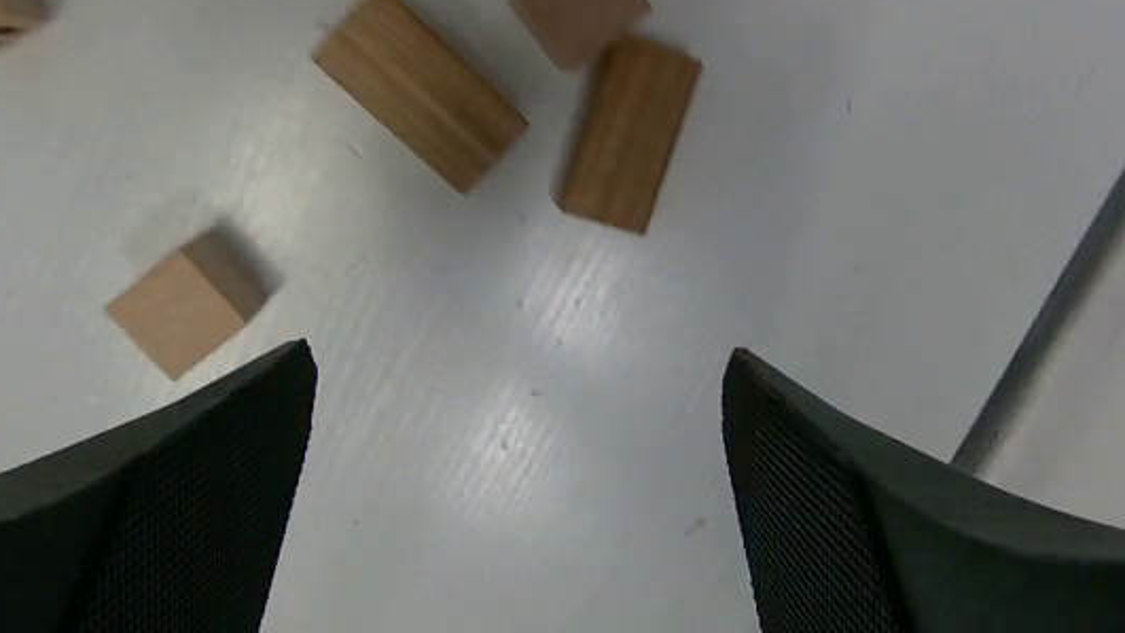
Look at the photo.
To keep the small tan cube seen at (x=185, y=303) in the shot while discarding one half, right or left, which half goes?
right
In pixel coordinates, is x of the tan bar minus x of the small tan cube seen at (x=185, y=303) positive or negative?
positive
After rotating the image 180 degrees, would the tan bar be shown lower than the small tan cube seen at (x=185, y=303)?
yes
